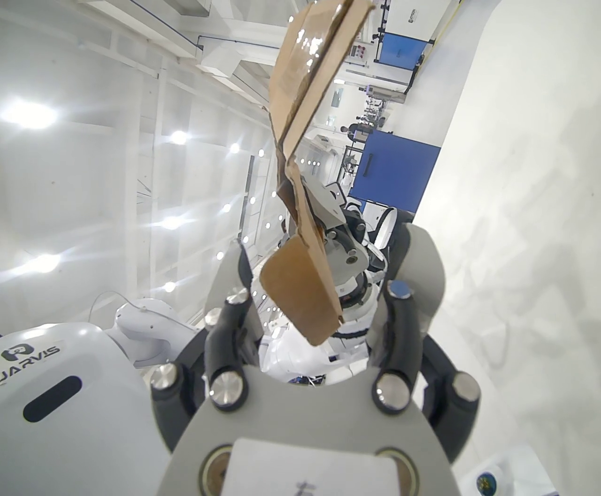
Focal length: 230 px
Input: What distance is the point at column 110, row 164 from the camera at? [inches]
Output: It's roughly 138.0 inches from the lens.
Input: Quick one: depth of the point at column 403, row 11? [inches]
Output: The depth is 145.6 inches.
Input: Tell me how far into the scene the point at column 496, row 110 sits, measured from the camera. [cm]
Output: About 37.9 centimeters.
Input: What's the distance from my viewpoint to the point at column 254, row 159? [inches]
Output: It's roughly 263.0 inches from the lens.
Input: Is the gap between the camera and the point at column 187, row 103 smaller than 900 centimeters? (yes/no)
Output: Yes
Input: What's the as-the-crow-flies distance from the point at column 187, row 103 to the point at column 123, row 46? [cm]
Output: It comes to 133.9 centimeters.
